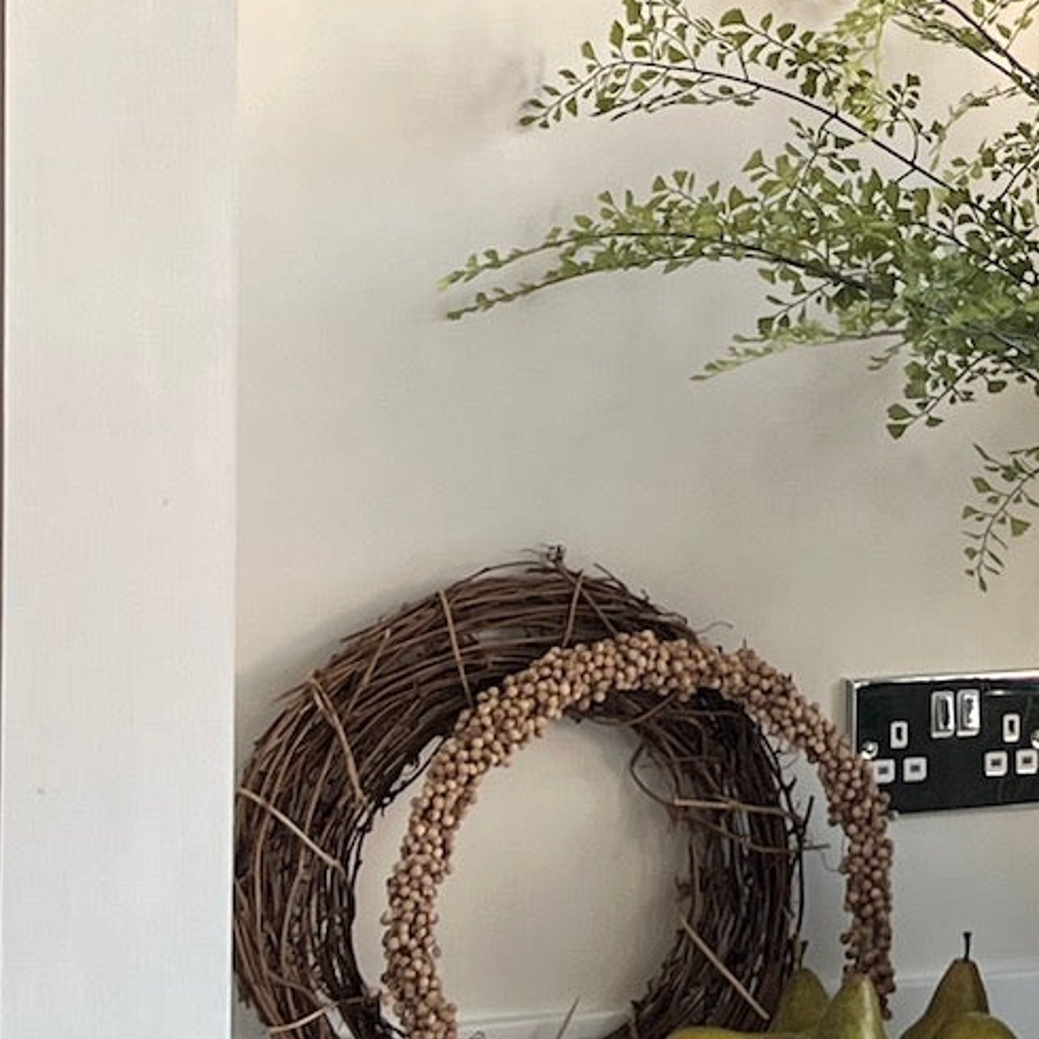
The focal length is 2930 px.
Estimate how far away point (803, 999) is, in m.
1.59
